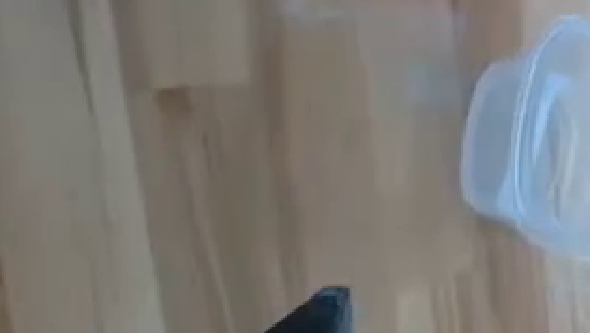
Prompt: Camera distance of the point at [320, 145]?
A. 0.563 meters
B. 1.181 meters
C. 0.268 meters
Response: C.

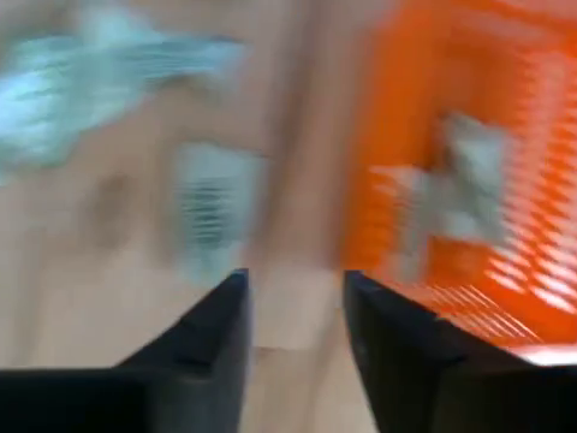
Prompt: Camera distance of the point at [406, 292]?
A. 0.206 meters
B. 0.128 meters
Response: A.

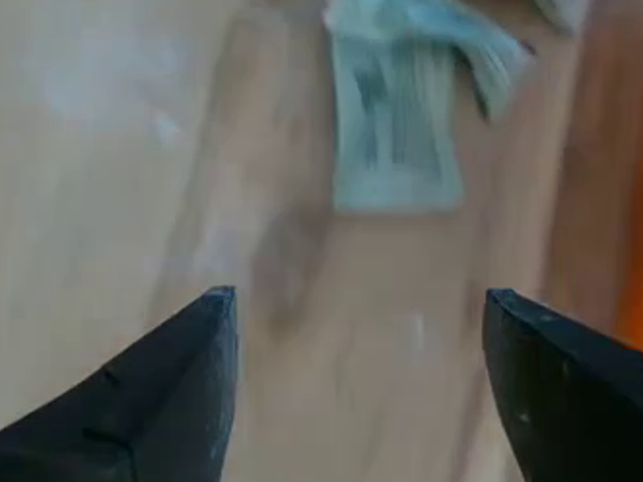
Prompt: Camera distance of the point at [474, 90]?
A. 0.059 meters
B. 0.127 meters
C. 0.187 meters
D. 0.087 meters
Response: C.

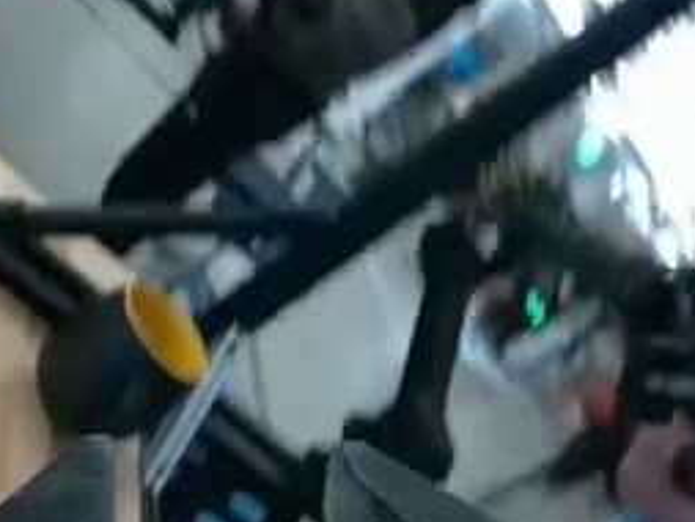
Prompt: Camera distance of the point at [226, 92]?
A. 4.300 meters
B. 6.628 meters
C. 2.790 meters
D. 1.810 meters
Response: D.

